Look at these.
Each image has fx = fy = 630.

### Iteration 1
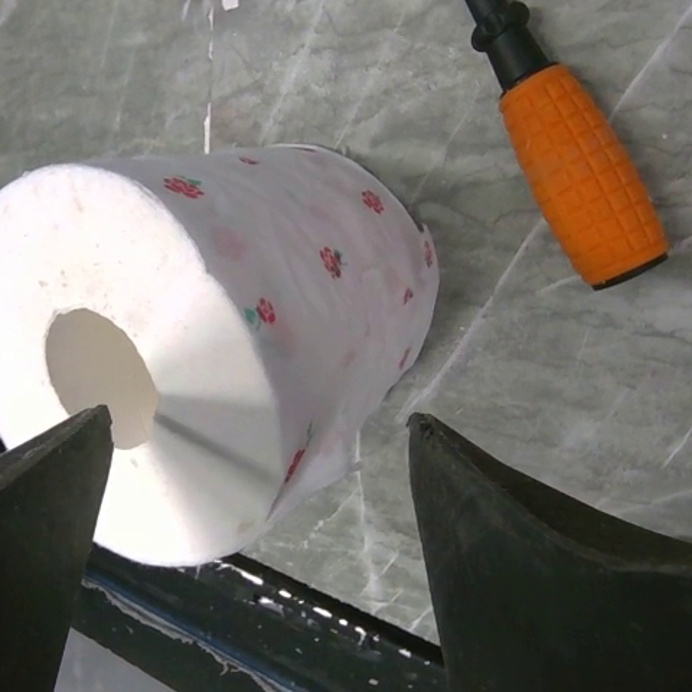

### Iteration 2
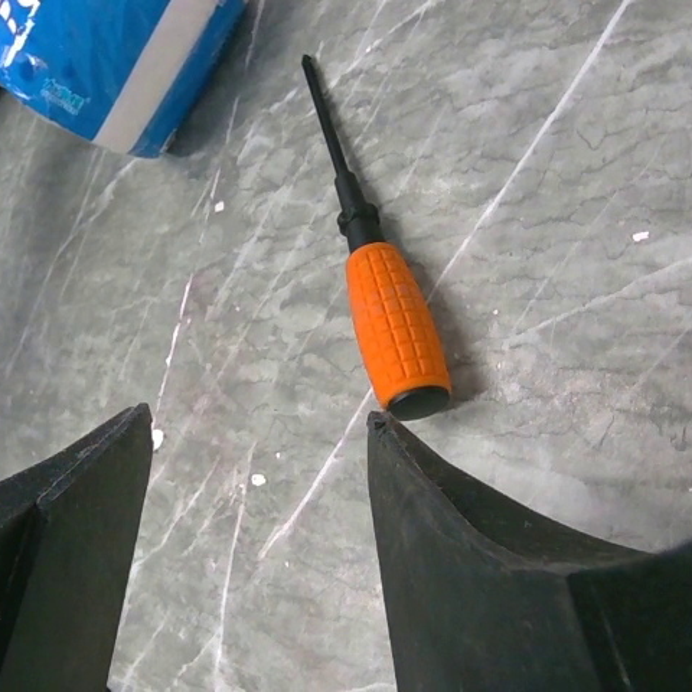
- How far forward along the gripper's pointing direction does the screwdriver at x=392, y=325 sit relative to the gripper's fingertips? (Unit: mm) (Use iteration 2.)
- roughly 57 millimetres
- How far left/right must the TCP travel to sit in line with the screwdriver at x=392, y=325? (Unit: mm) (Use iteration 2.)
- right 43 millimetres
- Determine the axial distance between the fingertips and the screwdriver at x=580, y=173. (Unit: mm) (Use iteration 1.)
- roughly 65 millimetres
